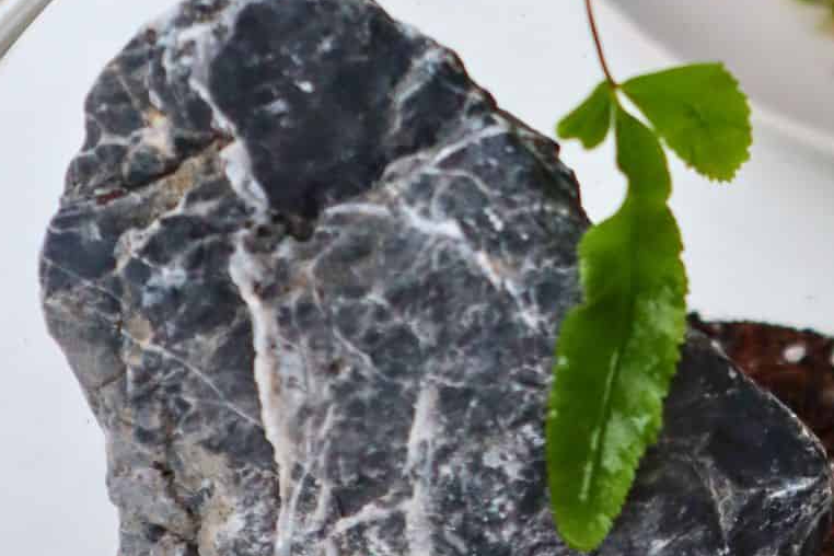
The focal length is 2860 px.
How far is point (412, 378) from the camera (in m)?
0.365
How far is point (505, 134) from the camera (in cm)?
37.3
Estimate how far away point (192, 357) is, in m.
0.368
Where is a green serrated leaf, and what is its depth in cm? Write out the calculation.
Location: (614, 367)
Edges: (575, 547), (649, 201)
Size in the image = sqrt((649 - 575)^2 + (547 - 201)^2) = 354 px
Real size: about 4.5 cm
Distance = focal length * real size / size in the image = 2860 * 4.5 / 354 = 36.4 cm
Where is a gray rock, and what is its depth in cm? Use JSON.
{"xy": [397, 438], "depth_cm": 36.6}
